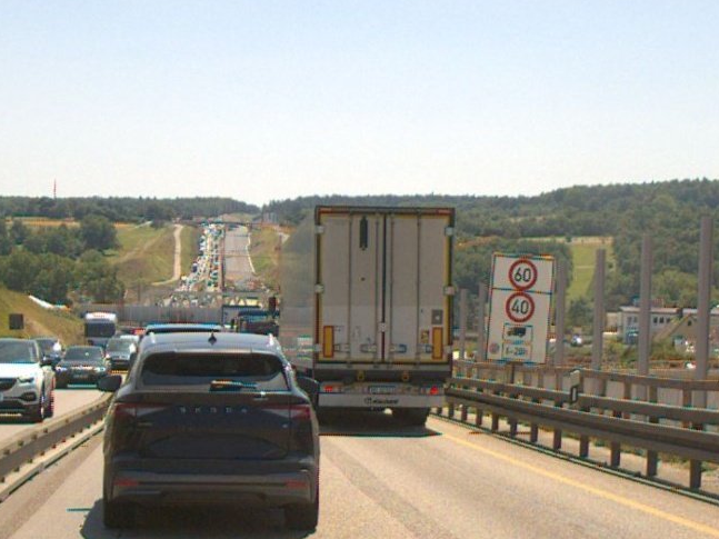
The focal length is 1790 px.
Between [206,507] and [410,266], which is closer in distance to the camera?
[206,507]

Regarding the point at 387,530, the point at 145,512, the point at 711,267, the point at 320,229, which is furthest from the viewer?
the point at 711,267

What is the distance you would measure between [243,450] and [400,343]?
1893 cm

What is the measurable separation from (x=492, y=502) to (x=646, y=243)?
83.1ft

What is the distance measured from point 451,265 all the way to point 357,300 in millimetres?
1865

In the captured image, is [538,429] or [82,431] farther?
[538,429]

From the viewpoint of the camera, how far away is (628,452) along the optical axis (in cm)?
2737

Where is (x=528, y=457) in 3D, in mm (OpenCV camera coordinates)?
(2412, 2572, 25912)

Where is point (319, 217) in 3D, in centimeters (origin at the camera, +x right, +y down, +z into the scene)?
(-74, -91, 3288)

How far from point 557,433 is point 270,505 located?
15.2m

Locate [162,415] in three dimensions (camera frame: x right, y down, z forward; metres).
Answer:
(-1.53, 1.08, 13.88)

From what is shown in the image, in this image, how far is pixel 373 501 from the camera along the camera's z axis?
17923 mm

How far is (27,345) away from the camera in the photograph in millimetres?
37242

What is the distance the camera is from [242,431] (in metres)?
14.0

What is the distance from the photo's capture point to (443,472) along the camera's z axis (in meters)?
22.2

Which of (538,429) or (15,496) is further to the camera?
(538,429)

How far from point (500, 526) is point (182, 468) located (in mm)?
3250

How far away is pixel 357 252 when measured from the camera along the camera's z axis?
109 feet

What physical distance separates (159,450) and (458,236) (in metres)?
19.8

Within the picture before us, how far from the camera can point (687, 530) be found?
15630mm

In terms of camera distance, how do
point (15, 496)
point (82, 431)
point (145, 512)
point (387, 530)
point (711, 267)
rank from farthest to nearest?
point (711, 267) > point (82, 431) > point (15, 496) > point (387, 530) > point (145, 512)

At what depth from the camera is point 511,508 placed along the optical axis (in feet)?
57.3

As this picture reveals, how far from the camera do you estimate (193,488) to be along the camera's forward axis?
13757 mm
